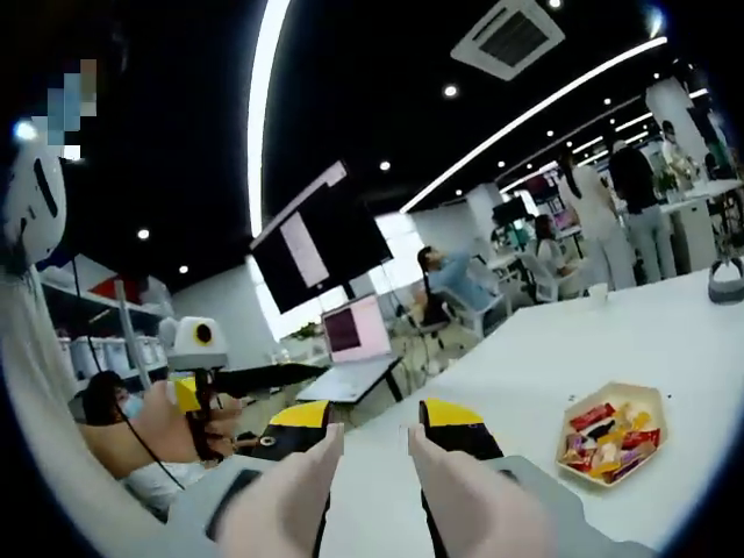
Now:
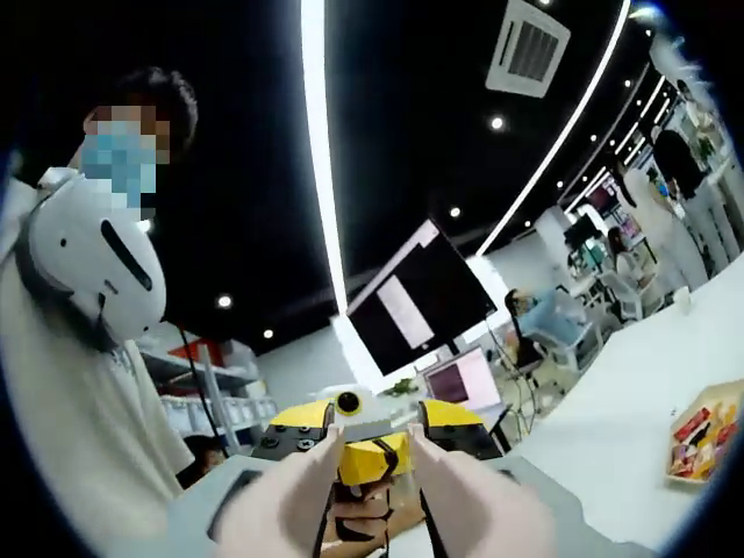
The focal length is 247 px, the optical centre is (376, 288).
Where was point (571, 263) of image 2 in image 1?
[495, 238]
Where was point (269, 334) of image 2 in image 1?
[184, 269]
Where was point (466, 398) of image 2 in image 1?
[358, 344]
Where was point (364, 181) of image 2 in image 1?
[299, 121]
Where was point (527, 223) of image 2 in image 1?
[458, 192]
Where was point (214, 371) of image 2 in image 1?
[128, 308]
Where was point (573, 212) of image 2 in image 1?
[509, 193]
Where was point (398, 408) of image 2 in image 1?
[302, 352]
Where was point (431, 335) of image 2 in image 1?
[327, 275]
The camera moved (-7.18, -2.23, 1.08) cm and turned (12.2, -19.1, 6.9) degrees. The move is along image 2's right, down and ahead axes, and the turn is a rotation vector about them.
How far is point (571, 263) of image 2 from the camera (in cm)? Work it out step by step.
Same point in image 1: (495, 238)
Lens distortion: too large to triangulate
Depth by eye ≈ 340.5 cm
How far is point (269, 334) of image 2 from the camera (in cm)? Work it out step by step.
Same point in image 1: (184, 269)
Lens distortion: too large to triangulate
Depth by eye ≈ 407.2 cm
